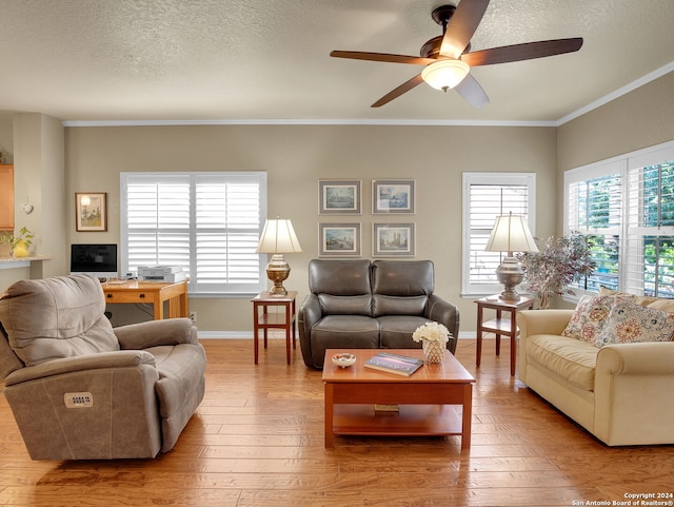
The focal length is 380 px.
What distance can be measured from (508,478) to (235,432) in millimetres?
1642

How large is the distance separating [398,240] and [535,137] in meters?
2.10

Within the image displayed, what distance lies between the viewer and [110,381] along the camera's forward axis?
2.02m

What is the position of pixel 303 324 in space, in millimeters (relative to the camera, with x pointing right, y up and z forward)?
(-310, -659, 3539)

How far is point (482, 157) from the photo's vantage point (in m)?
4.66

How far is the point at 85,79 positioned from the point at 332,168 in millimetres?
2577

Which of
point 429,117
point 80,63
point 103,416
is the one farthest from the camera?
point 429,117

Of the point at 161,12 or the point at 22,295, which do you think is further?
the point at 161,12

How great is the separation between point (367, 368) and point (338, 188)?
267 cm

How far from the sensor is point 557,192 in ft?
15.3

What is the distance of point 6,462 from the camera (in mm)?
2166

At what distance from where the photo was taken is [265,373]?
3.54 meters

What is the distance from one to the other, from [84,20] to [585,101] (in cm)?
450

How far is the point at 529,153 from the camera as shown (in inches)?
183

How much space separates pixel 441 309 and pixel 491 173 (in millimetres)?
2014

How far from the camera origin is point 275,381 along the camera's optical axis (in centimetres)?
336

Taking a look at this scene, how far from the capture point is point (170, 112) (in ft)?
14.0

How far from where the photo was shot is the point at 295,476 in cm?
202

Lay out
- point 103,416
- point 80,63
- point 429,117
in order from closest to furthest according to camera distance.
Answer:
point 103,416, point 80,63, point 429,117

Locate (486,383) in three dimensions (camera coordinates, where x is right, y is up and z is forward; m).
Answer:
(1.31, -1.13, 3.32)

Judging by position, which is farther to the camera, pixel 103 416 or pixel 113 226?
pixel 113 226

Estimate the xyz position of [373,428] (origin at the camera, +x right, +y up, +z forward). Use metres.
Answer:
(0.22, -1.08, 2.35)

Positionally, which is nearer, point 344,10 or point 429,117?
point 344,10
